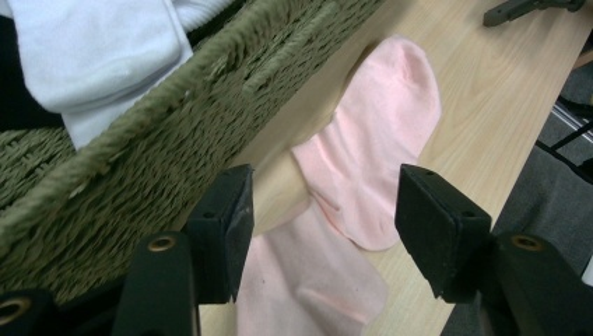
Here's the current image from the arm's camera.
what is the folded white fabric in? in the woven basket
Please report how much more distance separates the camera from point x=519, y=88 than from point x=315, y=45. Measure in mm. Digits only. 103
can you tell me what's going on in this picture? a black gripper is held over two pink socks lying on a table beside a woven green basket with white fabric in it.
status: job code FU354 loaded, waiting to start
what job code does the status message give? FU354
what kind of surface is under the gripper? it's a light, wood-look tabletop.
